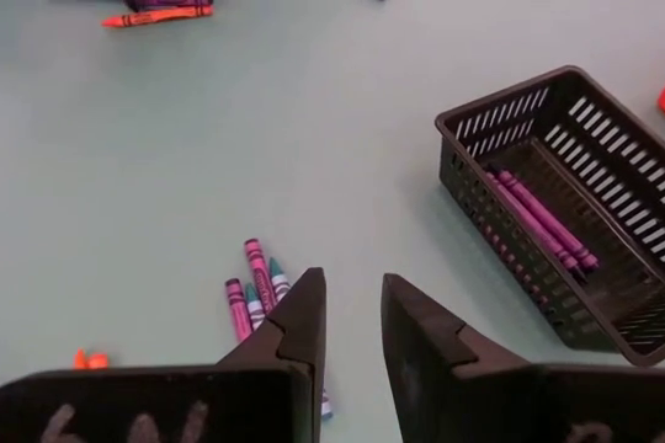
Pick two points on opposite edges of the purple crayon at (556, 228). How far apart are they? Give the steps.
Physical span ≈ 8.0 cm
Endpoints: (499, 171), (596, 268)
Span in pixels = sqrt((596 - 499)^2 + (268 - 171)^2) = 137 px
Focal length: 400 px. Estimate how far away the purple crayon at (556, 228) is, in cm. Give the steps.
Depth = focal length * physical span / span in pixels = 400 * 8.0 / 137 = 23.4 cm
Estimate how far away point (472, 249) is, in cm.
24.2
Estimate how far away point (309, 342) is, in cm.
6.8
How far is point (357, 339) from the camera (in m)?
0.21
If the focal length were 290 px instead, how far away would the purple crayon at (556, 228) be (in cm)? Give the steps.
Depth = focal length * physical span / span in pixels = 290 * 8.0 / 137 = 16.9 cm
